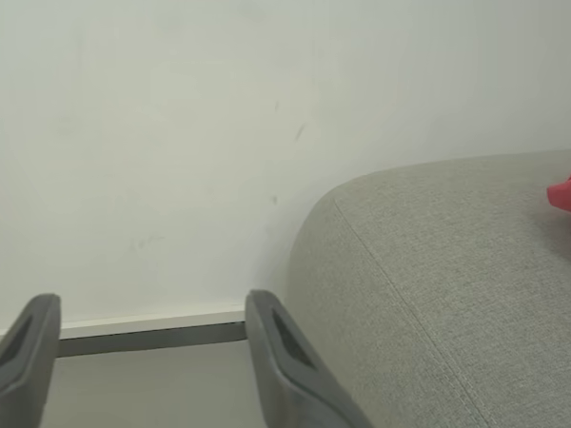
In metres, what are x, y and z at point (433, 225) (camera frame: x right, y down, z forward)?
(0.122, 0.013, 0.441)

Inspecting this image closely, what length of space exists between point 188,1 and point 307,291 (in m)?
0.35

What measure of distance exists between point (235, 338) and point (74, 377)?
27.0 cm

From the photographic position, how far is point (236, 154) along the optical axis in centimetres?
63.9

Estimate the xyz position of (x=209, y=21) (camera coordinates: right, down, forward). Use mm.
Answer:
(-89, -219, 570)

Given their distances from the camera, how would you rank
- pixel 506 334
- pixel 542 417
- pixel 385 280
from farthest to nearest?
pixel 385 280, pixel 506 334, pixel 542 417

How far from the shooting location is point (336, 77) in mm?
632

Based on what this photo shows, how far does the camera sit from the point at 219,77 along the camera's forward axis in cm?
59.6

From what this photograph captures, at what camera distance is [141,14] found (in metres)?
0.55

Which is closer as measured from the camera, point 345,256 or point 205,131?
point 345,256

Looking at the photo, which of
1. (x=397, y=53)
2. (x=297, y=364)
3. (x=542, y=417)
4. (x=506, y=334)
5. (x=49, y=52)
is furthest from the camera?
(x=397, y=53)

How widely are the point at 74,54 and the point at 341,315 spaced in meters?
0.42

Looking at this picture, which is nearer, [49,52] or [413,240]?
[413,240]

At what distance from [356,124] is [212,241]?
0.790 ft

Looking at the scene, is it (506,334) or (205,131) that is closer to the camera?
(506,334)

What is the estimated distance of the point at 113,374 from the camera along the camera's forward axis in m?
0.68

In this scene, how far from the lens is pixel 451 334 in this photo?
0.34m

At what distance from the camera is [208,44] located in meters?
0.58

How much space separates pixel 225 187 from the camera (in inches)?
25.67

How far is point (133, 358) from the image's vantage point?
71.2 cm

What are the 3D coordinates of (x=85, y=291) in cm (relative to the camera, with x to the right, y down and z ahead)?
(-30.1, 11.3, 66.2)

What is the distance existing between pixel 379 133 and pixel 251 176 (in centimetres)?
17.0

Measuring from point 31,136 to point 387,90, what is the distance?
44.9 cm
